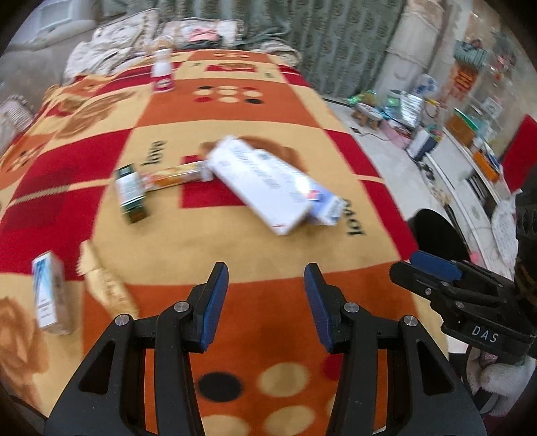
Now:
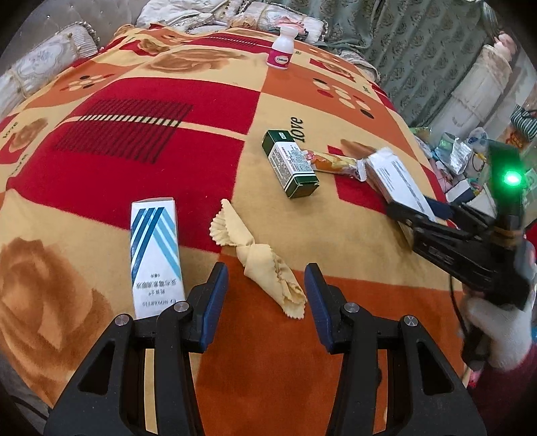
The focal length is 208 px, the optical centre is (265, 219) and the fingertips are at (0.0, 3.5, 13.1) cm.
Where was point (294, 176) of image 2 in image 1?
[122, 207]
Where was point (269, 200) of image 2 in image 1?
[117, 230]
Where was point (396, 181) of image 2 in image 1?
[239, 168]
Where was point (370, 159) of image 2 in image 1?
[211, 156]
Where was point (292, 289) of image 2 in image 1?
[118, 300]
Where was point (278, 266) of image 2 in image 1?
[106, 284]
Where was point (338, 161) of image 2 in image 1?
[176, 172]
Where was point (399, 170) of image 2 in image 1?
[240, 155]
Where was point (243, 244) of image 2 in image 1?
[87, 272]
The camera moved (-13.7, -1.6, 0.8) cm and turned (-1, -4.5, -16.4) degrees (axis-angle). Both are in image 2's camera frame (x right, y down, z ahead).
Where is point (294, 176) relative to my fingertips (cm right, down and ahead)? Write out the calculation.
Match in image 1: (122, 207)
Lens distortion: too large to triangulate
Depth: about 16.4 cm
Right of the camera = (x - centre x) * depth / focal length = (294 - 265) * 16.4 / 208 = 2.3 cm
Down from the camera = (y - centre y) * depth / focal length = (176 - 219) * 16.4 / 208 = -3.4 cm
From the fingertips = (right, down, depth) - fingertips = (2.3, -3.4, 16.4) - (0.0, 3.5, 13.1) = (2.3, -6.9, 3.3) cm
Between the fingers? no
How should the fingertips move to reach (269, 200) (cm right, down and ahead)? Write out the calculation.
Match in image 1: (117, 230)
Lens distortion: too large to triangulate
Depth: about 17.1 cm
Right of the camera = (x - centre x) * depth / focal length = (269 - 265) * 17.1 / 208 = 0.3 cm
Down from the camera = (y - centre y) * depth / focal length = (200 - 219) * 17.1 / 208 = -1.6 cm
From the fingertips = (right, down, depth) - fingertips = (0.3, -1.6, 17.1) - (0.0, 3.5, 13.1) = (0.3, -5.1, 4.0) cm
Between the fingers? no
